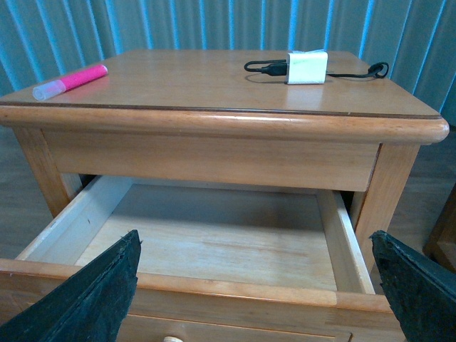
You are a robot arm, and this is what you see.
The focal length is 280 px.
**Question:** So if I just push forward from here, do I pass within 4 cm of the white charger block at (307, 66)? (Y/N)
**Answer:** N

**Question:** How far forward, along the gripper's axis, is the white charger block at (307, 66) from the tips of the jaws?
**Answer:** 30 cm

